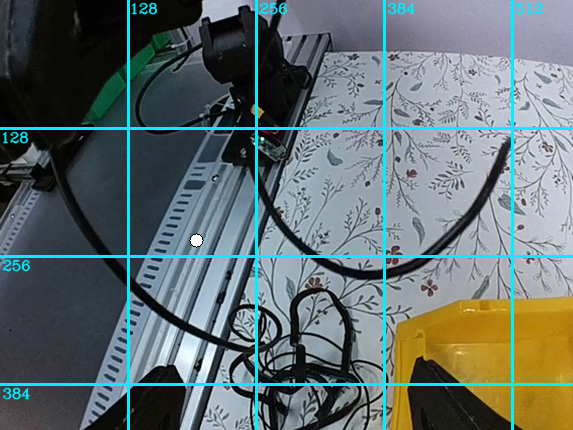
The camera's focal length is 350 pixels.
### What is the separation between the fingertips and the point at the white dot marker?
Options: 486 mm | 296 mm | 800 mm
296 mm

